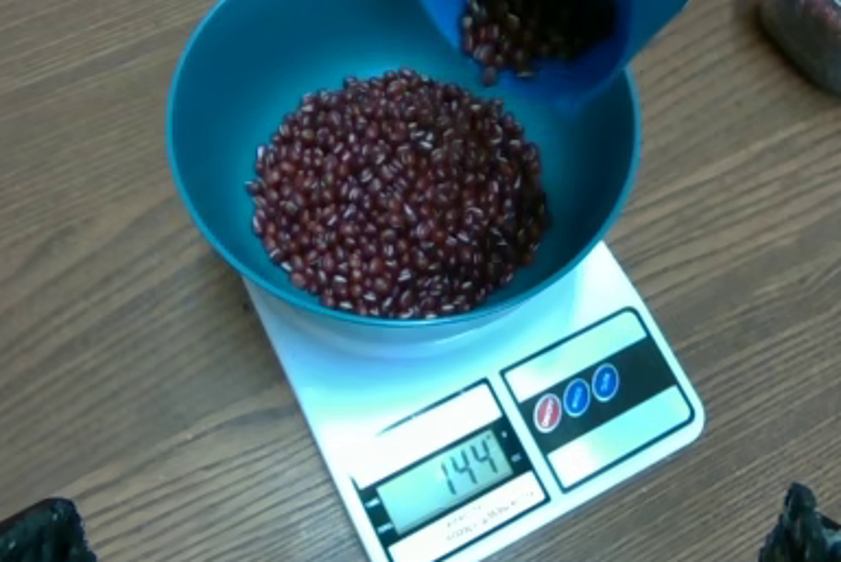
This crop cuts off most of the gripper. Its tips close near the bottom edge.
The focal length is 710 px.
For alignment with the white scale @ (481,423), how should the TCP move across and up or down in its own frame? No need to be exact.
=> 1in right / 4in down
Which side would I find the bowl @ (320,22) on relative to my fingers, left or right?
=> left
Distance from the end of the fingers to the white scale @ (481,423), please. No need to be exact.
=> 8in
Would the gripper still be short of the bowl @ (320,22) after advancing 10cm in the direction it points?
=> yes
